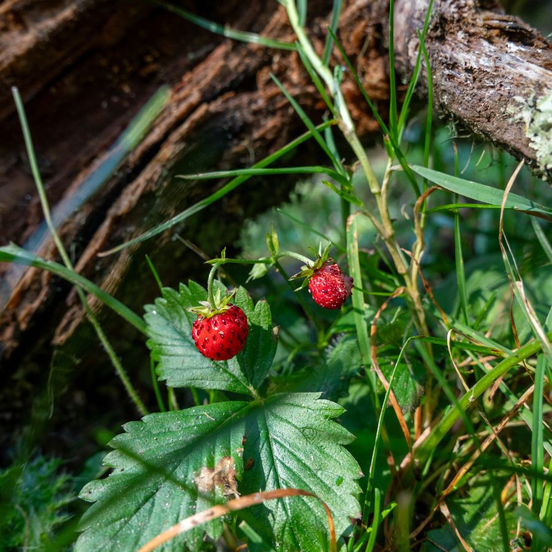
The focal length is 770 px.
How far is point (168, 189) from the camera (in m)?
0.22
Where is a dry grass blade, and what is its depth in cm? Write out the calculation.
Position in the image: (378, 369)
Edges: (378, 309), (409, 449)
Size in the image = sqrt((409 - 378)^2 + (449 - 309)^2) = 143 px
Actual size: about 3.2 cm
Depth = focal length * actual size / size in the image = 770 * 3.2 / 143 = 17.2 cm
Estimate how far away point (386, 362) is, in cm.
18.1
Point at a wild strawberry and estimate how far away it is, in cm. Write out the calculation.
Position in the image: (325, 281)
Edges: (310, 262), (342, 305)
Size in the image = sqrt((342 - 310)^2 + (305 - 262)^2) = 54 px
Actual size: about 1.1 cm
Depth = focal length * actual size / size in the image = 770 * 1.1 / 54 = 15.7 cm
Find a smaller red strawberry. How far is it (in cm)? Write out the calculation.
Position in the image: (219, 330)
Edges: (218, 360), (219, 295)
Size in the image = sqrt((219 - 218)^2 + (360 - 295)^2) = 65 px
Actual size: about 1.3 cm
Depth = focal length * actual size / size in the image = 770 * 1.3 / 65 = 15.4 cm
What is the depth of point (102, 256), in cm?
21.4
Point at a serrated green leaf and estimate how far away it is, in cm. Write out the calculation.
Position in the image: (302, 467)
Edges: (295, 393), (305, 551)
Size in the image = sqrt((305 - 295)^2 + (551 - 393)^2) = 158 px
Actual size: about 3.2 cm
Depth = focal length * actual size / size in the image = 770 * 3.2 / 158 = 15.6 cm
